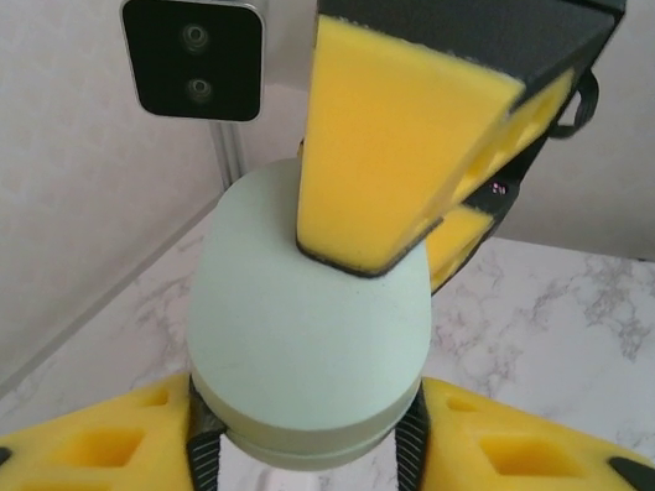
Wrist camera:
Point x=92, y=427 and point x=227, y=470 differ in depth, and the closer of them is point x=92, y=427.
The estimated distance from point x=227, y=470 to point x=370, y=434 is 40.4 cm.
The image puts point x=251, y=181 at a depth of 9.7 cm.
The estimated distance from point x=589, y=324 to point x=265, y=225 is 55.6 cm.
